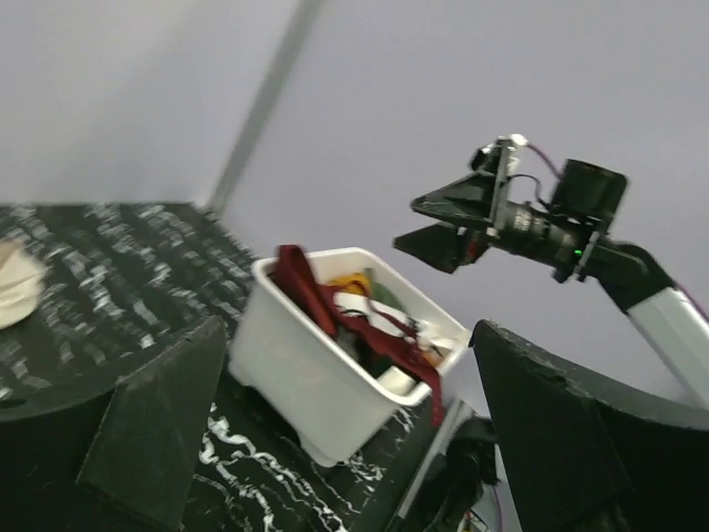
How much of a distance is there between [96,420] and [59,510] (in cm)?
1.4

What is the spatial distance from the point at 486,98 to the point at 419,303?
0.401 metres

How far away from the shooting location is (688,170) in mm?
688

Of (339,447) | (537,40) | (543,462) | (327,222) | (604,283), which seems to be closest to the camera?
(543,462)

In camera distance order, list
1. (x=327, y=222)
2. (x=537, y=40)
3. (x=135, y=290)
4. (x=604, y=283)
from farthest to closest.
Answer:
(x=327, y=222) → (x=537, y=40) → (x=135, y=290) → (x=604, y=283)

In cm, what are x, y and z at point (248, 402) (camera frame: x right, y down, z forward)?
(-14.9, 18.4, 59.6)

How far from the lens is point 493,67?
784mm

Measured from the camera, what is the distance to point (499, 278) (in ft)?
2.753

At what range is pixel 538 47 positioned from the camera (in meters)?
0.748

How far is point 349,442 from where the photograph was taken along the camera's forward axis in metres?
0.536

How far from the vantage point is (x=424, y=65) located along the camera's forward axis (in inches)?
32.80

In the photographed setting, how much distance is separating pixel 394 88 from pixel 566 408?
2.865 ft

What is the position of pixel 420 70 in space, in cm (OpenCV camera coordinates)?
(12.5, -38.9, 83.7)

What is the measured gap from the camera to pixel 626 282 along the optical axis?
0.449 metres

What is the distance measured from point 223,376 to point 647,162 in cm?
75.5

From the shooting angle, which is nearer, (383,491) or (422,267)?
(383,491)

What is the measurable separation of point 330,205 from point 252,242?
0.236m

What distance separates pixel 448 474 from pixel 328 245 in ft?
1.827

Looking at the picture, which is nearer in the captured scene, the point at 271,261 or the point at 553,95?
the point at 271,261

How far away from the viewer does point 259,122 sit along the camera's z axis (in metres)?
1.000

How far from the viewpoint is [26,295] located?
0.516 m

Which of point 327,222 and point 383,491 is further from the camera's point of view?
point 327,222

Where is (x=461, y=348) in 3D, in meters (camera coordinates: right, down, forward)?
(0.166, 0.123, 0.680)
